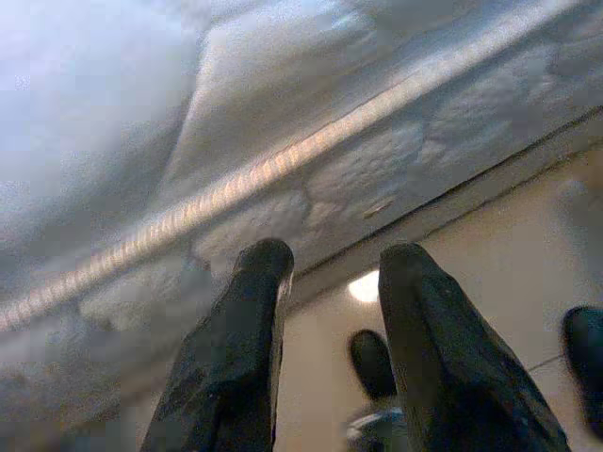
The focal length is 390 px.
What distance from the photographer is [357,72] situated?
0.145 meters

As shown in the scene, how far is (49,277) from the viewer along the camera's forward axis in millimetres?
175

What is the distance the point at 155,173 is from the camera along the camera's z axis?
14.4 centimetres

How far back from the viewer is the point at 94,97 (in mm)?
110

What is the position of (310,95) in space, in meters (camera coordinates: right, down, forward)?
(0.002, -0.050, 0.145)

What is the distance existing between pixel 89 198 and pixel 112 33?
0.062m

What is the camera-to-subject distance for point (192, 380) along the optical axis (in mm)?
60

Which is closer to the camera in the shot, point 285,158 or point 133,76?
point 133,76

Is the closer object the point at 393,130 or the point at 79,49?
the point at 79,49

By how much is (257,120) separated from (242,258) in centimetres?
6.2

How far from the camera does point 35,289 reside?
0.178 meters

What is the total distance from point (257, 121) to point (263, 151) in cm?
2.0

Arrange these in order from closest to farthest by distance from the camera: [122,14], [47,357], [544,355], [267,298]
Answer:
[267,298] < [122,14] < [47,357] < [544,355]

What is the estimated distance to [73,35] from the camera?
0.099m

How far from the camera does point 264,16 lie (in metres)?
0.109

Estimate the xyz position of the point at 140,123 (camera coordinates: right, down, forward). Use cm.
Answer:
(-5.2, -3.3, 12.1)

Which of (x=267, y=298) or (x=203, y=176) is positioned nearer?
(x=267, y=298)

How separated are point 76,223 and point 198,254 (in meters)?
0.069

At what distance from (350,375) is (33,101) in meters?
0.604

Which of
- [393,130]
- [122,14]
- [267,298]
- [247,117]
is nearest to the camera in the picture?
[267,298]

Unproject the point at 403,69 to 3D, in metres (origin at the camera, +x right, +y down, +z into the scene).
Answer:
(0.040, -0.064, 0.155)

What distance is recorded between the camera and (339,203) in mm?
244

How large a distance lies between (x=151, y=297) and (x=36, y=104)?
0.468 ft
